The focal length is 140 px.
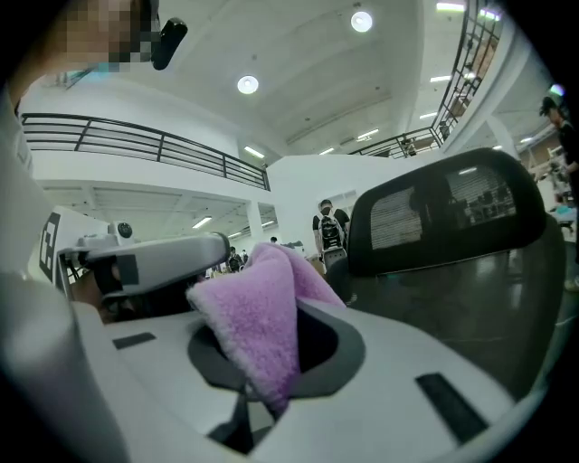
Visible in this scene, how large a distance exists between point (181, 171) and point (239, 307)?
2.75 metres

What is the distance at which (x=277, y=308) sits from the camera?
0.241ft

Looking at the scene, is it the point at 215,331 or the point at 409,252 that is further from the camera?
the point at 409,252

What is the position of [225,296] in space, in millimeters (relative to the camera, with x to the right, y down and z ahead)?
(-31, 34, 65)

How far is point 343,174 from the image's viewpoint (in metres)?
2.74

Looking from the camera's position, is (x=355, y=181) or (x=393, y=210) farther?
(x=355, y=181)

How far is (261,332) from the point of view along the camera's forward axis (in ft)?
0.21

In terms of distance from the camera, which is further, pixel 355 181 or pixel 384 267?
pixel 355 181

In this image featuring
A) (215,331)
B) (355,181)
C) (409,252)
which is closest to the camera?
(215,331)

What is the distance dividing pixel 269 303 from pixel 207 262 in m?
0.04

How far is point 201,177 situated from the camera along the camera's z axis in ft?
7.26

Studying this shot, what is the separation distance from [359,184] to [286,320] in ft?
10.33

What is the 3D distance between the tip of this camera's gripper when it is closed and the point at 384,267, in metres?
0.22

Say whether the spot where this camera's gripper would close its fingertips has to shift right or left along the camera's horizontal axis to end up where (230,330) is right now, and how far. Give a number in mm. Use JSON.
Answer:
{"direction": "left", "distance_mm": 20}

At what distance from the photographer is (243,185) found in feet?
9.99

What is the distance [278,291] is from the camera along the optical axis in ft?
0.26

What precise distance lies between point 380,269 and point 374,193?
5.44 inches

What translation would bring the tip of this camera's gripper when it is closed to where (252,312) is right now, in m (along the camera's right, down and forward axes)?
(-0.010, -0.009, -0.041)

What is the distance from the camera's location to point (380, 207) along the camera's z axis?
0.20m

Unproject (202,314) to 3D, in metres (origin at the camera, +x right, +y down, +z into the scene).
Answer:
(-0.044, 0.044, 0.059)

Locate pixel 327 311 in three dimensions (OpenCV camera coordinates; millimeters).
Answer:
(25, 47, 71)

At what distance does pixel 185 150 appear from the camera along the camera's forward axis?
2.08 meters

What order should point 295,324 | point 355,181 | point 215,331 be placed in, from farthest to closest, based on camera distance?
point 355,181 > point 295,324 > point 215,331

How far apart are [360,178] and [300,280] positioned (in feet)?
10.42

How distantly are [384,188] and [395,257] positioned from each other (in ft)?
0.40

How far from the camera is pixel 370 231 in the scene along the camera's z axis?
212 mm

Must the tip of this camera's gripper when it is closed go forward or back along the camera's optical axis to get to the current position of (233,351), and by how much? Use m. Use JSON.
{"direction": "back", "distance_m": 0.054}
